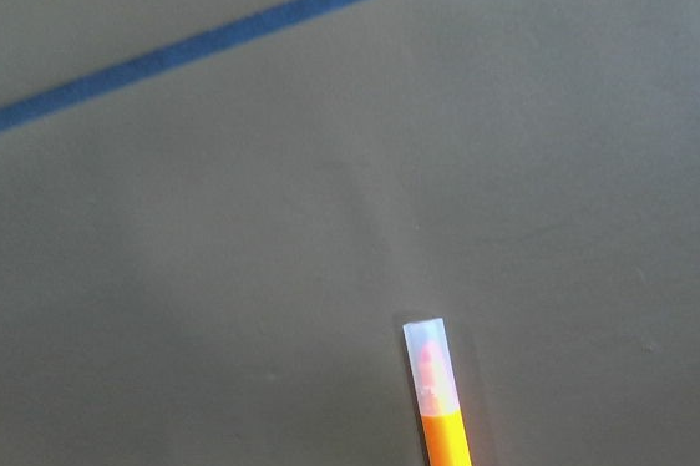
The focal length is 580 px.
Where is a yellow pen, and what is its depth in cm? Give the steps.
Location: (425, 337)
Opposite edges: (430, 462), (468, 454)
Apparent span = √((468 − 430)² + (462 − 454)²) = 39 px
Real span ≈ 1.5 cm
Distance = focal length × real span ÷ apparent span = 580 × 1.5 ÷ 39 = 22.3 cm
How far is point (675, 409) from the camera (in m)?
0.22
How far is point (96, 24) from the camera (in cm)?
22.3
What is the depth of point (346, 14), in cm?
21.8
